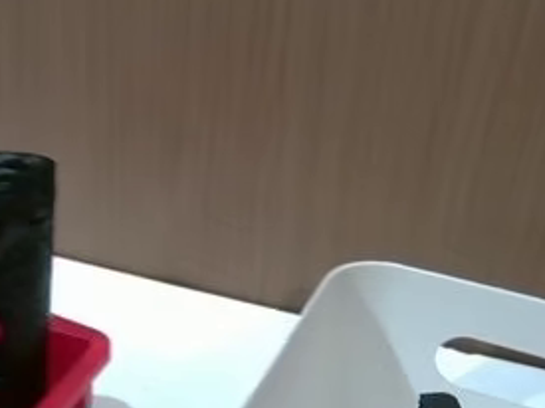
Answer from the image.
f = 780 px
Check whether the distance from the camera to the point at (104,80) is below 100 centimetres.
yep
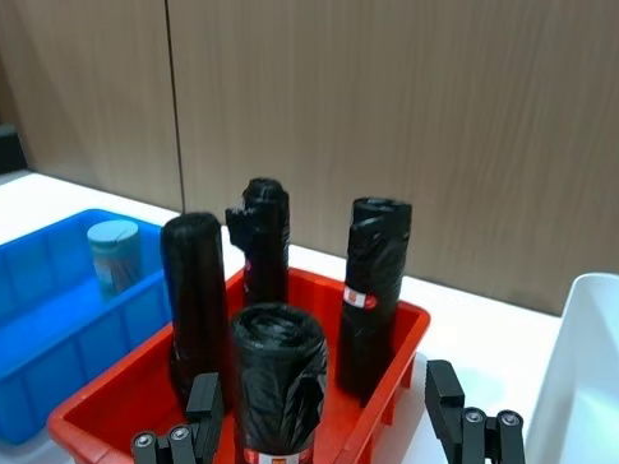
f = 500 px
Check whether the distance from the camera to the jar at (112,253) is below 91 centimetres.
yep
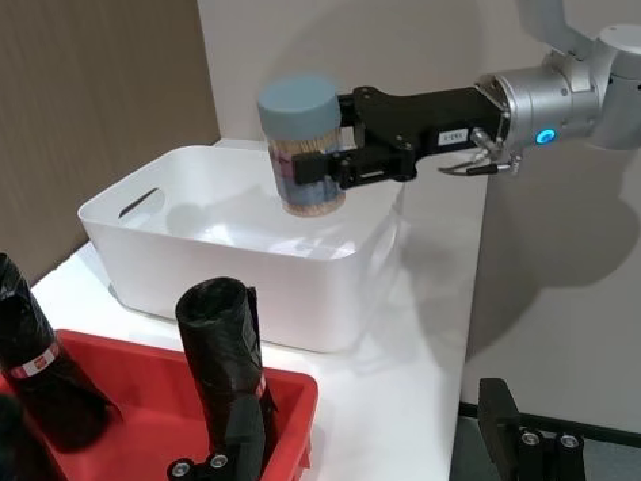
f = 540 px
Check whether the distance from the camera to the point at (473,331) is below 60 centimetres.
nope
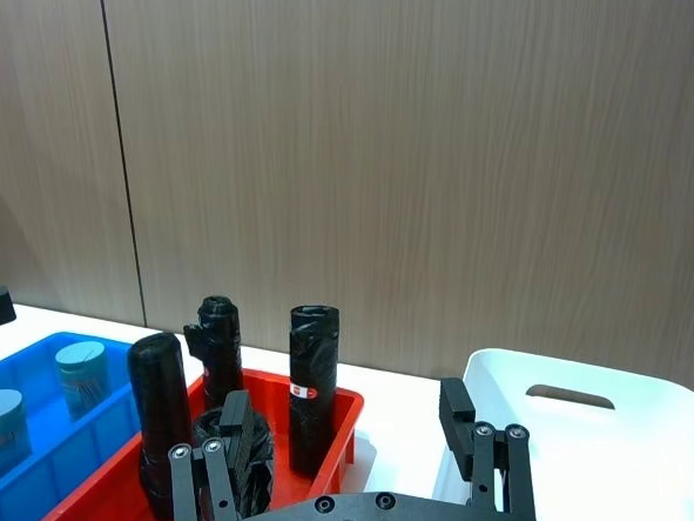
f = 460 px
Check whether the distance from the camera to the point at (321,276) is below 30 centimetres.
nope
